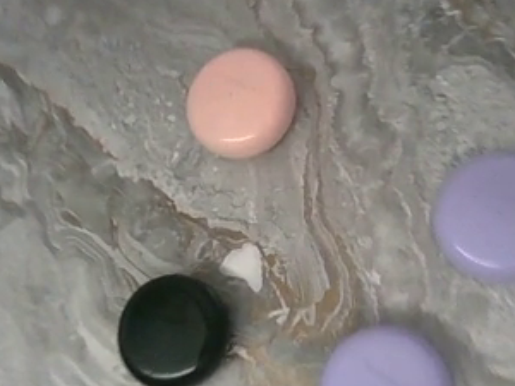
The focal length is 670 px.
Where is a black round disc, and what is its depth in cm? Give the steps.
Location: (174, 331)
Opposite edges: (132, 374), (215, 291)
Apparent size = √((215 − 132)² + (374 − 291)²) = 117 px
Actual size ≈ 4.8 cm
Depth = focal length × actual size / apparent size = 670 × 4.8 / 117 = 27.5 cm
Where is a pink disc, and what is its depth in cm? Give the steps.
Location: (242, 102)
Opposite edges: (210, 150), (271, 57)
Apparent size = √((271 − 210)² + (150 − 57)²) = 111 px
Actual size ≈ 4.8 cm
Depth = focal length × actual size / apparent size = 670 × 4.8 / 111 = 29.0 cm
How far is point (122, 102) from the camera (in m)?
0.33
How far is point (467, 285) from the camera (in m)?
0.26
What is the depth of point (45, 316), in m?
0.32
